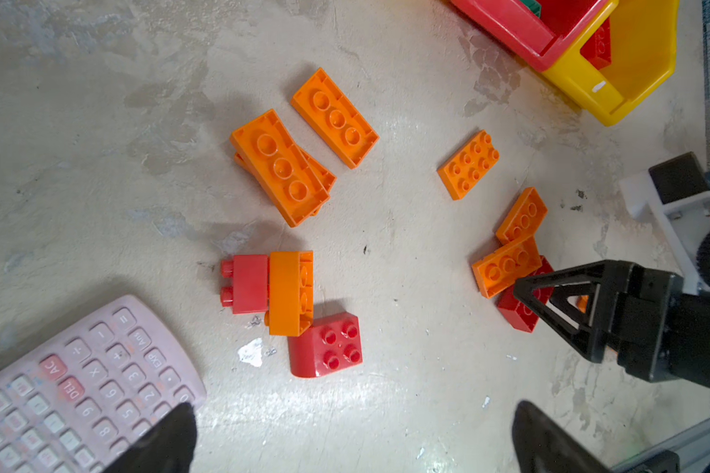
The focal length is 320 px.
> For the pink calculator to stay on its side of the gripper but get farther away, must it move left or right in the camera's view?
left
> Is a leftward move in the image the correct choice for getting from the orange brick at (321, 104) to the pink calculator?
yes
> Comparing closeness to the camera, which of these claims is accurate: the orange brick at (321, 104) is nearer or the pink calculator is nearer?
the pink calculator is nearer
> If you set aside whichever of the orange brick at (321, 104) and the pink calculator is farther from the camera, is the orange brick at (321, 104) what remains?
no
